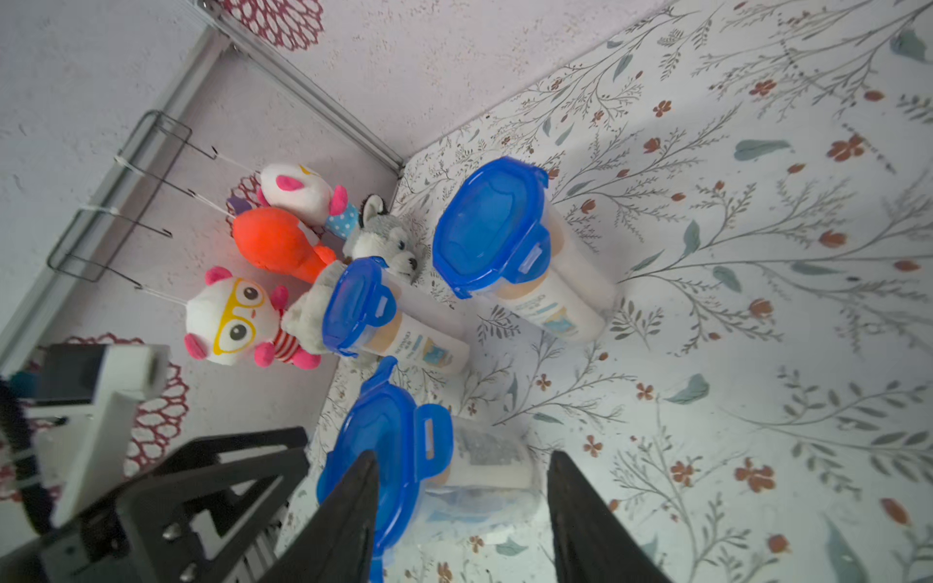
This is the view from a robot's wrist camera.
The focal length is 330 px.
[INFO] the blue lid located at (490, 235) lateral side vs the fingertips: right
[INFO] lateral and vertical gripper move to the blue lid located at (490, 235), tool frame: right 0.6 in, then up 1.0 in
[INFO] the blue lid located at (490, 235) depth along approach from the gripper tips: 4.8 in
